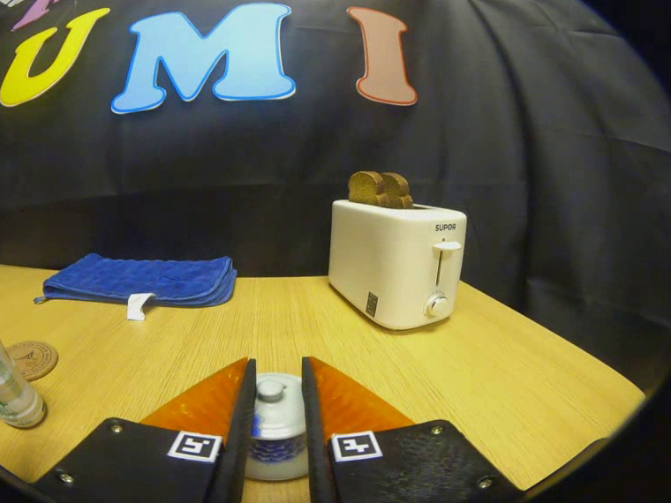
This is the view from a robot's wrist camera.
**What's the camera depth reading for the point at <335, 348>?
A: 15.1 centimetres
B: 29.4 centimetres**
B

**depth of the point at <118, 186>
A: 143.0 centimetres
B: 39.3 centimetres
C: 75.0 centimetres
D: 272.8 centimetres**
B

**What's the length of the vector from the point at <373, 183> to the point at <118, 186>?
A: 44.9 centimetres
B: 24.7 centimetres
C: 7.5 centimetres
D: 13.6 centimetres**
A

